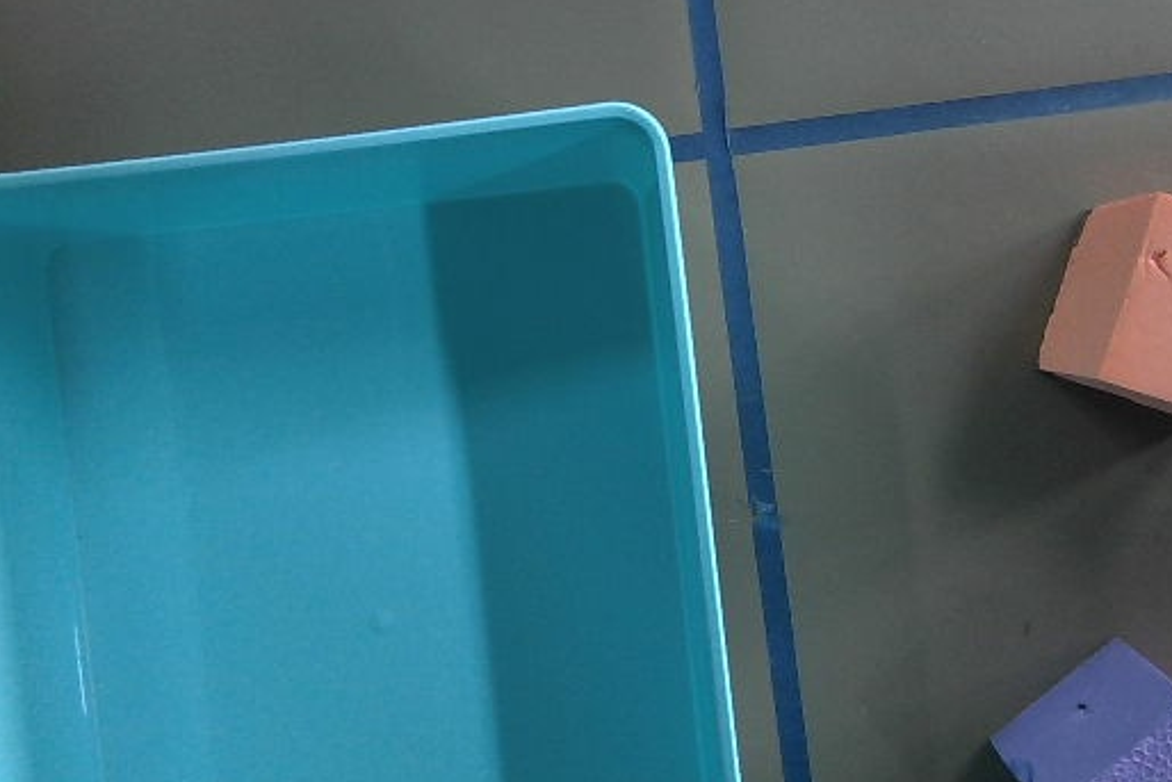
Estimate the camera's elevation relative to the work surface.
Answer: Approximately 39 centimeters.
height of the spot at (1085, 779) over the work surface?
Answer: Approximately 5 centimeters.
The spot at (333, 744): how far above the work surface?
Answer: Approximately 0 centimeters.
